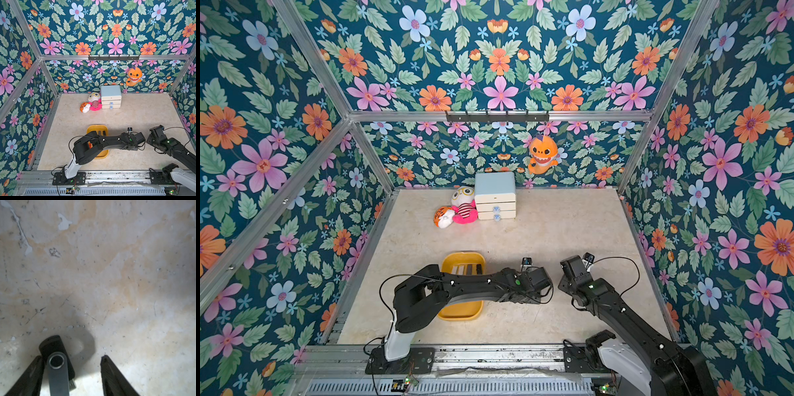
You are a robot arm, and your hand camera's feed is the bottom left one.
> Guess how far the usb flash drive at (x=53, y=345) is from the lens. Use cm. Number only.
8.3
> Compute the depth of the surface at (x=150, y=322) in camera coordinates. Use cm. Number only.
12.9
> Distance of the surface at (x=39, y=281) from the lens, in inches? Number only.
3.2
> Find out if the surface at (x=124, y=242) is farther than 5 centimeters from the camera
Yes.
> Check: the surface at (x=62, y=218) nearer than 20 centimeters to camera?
Yes.
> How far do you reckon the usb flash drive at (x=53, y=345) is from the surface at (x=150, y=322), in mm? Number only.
101
